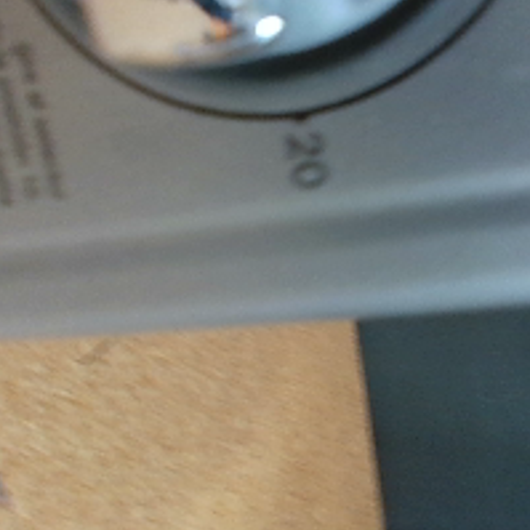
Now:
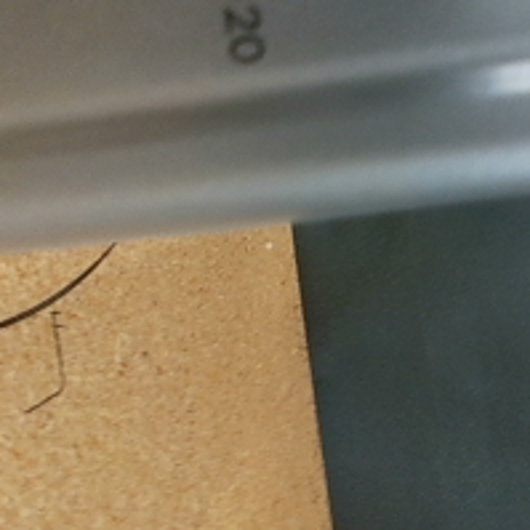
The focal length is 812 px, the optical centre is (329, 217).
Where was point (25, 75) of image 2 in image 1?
[94, 198]
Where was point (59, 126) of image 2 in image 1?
[131, 246]
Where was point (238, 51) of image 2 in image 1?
[301, 177]
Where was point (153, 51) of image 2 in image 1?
[218, 176]
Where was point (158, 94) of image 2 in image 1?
[225, 216]
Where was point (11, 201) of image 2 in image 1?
[88, 314]
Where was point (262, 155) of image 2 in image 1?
[329, 274]
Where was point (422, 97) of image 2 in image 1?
[486, 219]
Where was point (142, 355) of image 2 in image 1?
hidden
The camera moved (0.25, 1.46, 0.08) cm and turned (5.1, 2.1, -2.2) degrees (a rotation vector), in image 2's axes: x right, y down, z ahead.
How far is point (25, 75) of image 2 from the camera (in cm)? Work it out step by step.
Match in image 1: (94, 198)
Lens distortion: small
With the camera's turn undone = (94, 198) rotated by (-5.1, -2.1, 2.2) degrees = (61, 261)
Parallax in y = 261 - 75 = 186 px
Pixels from centre = 261 - 217 = 44 px
Depth = (focal length × move down - pixels from centre × move ahead) / parallax = (812 × 1.46 - 44 × 0.08) / 186 = (1185.52 - 3.52) / 186 = 1182 / 186 = 6.4 cm
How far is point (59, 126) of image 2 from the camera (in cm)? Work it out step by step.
Match in image 1: (131, 246)
Lens distortion: small
With the camera's turn undone = (131, 246) rotated by (-5.1, -2.1, 2.2) degrees = (95, 311)
Parallax in y = 311 - 126 = 185 px
Pixels from centre = 311 - 217 = 94 px
Depth = (focal length × move down - pixels from centre × move ahead) / parallax = (812 × 1.46 - 94 × 0.08) / 185 = (1185.52 - 7.52) / 185 = 1178 / 185 = 6.4 cm
